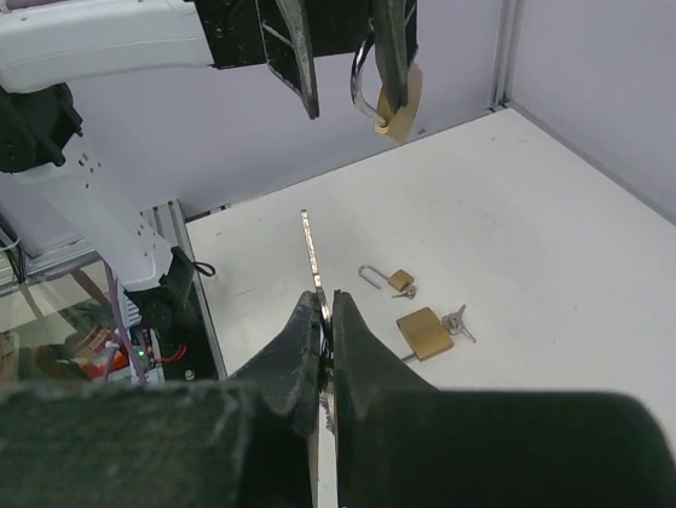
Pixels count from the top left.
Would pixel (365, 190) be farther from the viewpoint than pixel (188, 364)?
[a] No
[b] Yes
b
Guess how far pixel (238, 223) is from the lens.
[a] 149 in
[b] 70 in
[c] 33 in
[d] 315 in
c
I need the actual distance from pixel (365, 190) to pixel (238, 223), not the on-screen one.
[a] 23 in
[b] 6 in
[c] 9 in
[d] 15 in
c
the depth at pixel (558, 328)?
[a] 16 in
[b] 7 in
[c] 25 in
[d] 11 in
c
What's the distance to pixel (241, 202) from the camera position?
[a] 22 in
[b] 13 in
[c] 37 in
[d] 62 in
c
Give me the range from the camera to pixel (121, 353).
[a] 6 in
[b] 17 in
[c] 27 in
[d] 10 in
c
